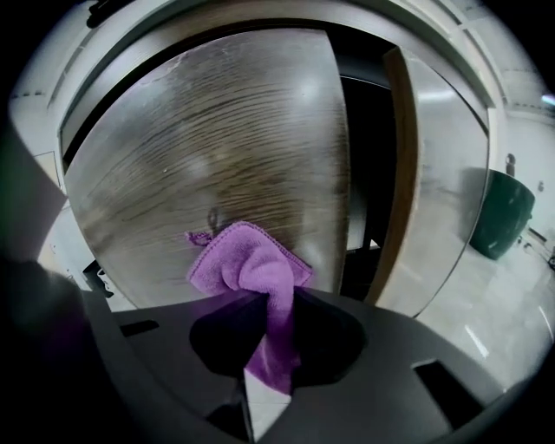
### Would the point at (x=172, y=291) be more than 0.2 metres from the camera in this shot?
No.

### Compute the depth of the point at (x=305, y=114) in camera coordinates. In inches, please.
2.7

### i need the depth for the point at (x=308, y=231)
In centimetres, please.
10.1

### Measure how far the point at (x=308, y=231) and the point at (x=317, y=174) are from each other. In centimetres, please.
4.4

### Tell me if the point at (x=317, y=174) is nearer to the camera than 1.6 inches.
No.

